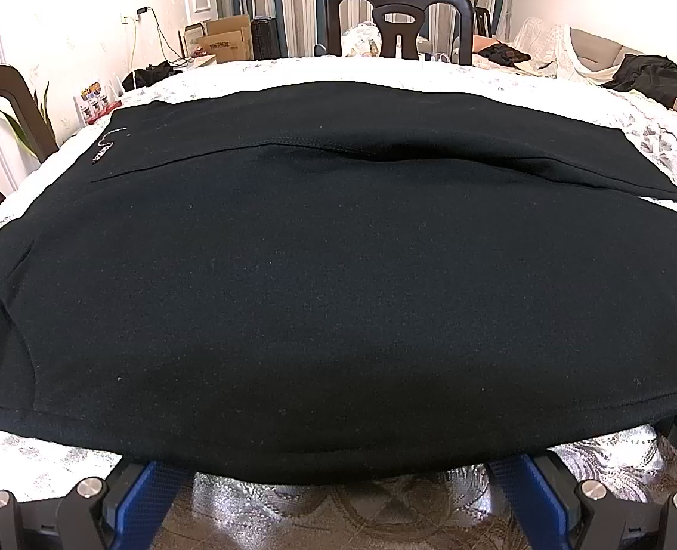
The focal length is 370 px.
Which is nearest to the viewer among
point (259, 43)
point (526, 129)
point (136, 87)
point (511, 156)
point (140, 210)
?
point (140, 210)

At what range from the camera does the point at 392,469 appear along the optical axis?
93 millimetres

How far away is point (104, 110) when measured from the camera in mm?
1400

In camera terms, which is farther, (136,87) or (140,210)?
(136,87)

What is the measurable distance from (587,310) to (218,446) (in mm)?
156

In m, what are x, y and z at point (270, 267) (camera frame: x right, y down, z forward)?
(-0.028, -0.003, 0.153)

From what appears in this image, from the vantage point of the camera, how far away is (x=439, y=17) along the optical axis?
3087mm

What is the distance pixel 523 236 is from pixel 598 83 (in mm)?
2426

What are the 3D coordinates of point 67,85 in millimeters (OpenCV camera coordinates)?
(-1300, -961, 1247)

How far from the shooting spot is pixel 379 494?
9.2 cm

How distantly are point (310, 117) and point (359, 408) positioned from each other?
234 mm

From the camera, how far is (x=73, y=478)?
87 millimetres

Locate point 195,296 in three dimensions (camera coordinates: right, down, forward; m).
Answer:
(-0.058, 0.008, 0.141)

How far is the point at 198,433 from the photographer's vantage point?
0.321ft

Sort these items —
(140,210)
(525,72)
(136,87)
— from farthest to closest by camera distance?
(525,72) > (136,87) > (140,210)

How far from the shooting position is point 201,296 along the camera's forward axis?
14.1 cm

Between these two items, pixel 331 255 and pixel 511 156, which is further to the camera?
pixel 511 156

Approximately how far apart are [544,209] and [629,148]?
26.7 cm

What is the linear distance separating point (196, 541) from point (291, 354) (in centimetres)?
6.9

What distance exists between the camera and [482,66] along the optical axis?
2205mm

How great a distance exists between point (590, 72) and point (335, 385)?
2.66m

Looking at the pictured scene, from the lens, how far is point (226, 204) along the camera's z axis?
0.19m

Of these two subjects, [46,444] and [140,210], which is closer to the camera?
[46,444]
